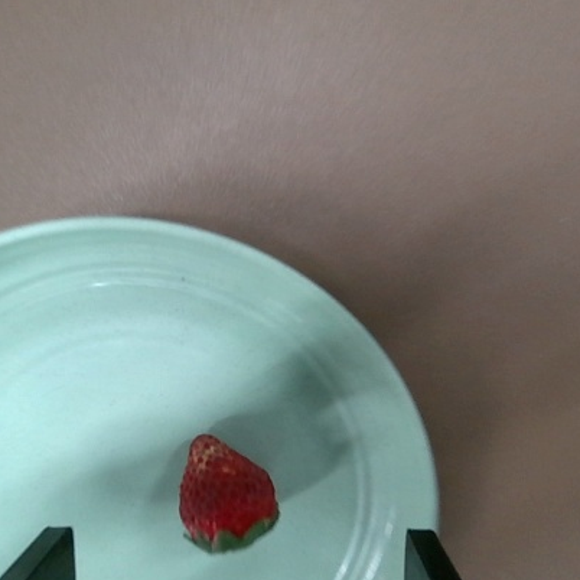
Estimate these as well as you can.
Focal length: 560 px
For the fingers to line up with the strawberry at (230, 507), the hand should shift 0.004 meters left.
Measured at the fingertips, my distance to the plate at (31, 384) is 0.085 meters.
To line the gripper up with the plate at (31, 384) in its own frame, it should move 0.070 meters left and 0.043 meters up.
